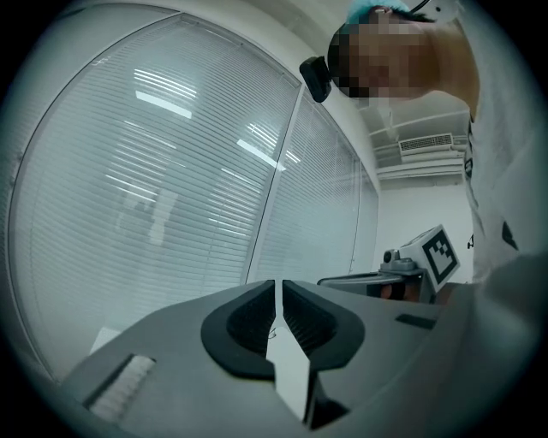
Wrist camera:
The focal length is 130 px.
[request] Estimate how far from the lens the point at (365, 232) is. A rough figure will do. Tell me briefly.
[reply] About 1.3 m from the camera.
[request] The point at (390, 177) is how far from the camera? A rough figure will do. Tell me briefly.
[reply] It's about 1.8 m away.
[request] What's the camera depth reading for the point at (373, 162)? A rough figure will do. Tell me briefly.
[reply] Its depth is about 1.7 m.
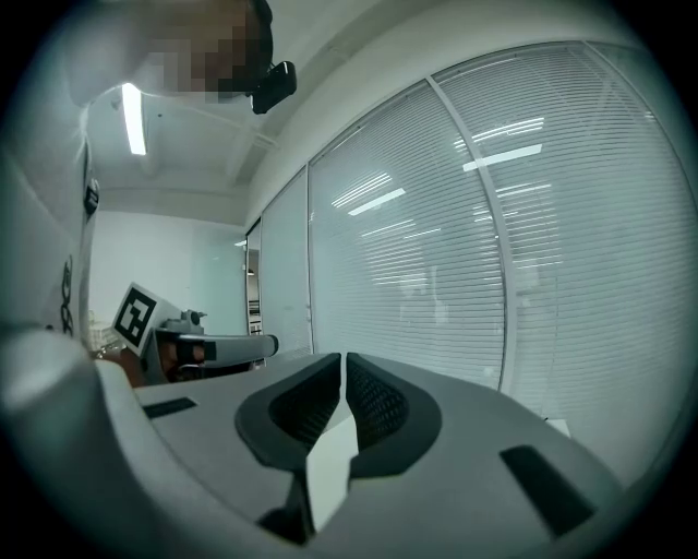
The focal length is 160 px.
[request] Estimate how far from the lens the point at (314, 226) is. A rough figure will do. Tell me briefly.
[reply] About 1.1 m from the camera.
[request] The point at (347, 335) is how far from the camera? A rough figure will do. Tell me briefly.
[reply] It's about 0.9 m away.
[request] What's the camera depth reading for the point at (298, 241)? A rough figure will do. Tell me briefly.
[reply] Its depth is about 1.2 m.
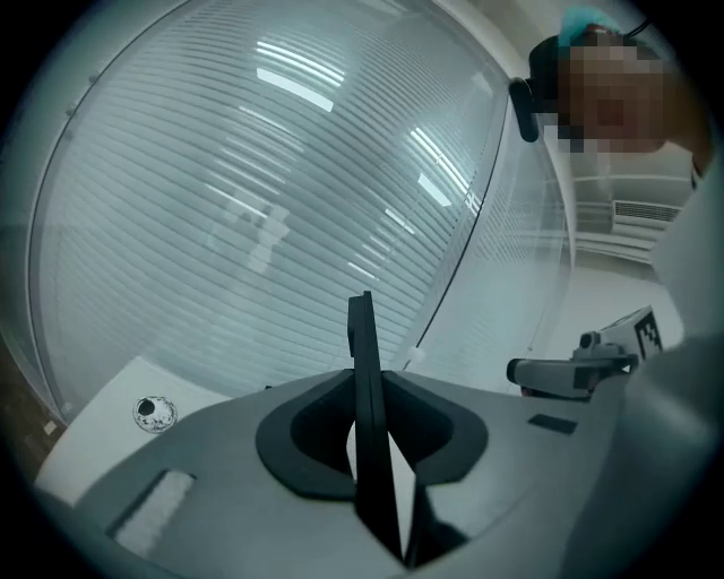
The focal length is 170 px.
[request] Estimate how far from the lens the point at (308, 348) is. A rough figure will do. Tell me briefly.
[reply] About 0.3 m from the camera.
[request] The point at (311, 308) is how far from the camera? A rough figure will do. Tell me briefly.
[reply] It's about 0.3 m away.
[request] What's the camera depth reading for the point at (474, 215)? A rough figure will do. Tell me briefly.
[reply] Its depth is about 0.4 m.
